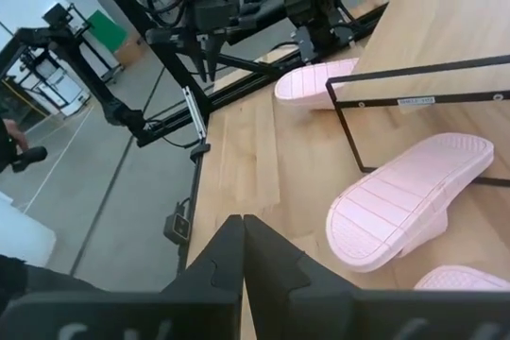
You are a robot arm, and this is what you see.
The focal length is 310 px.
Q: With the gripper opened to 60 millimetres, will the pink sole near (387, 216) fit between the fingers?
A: No
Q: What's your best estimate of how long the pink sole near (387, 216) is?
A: 236 millimetres
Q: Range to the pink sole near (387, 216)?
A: 361 millimetres
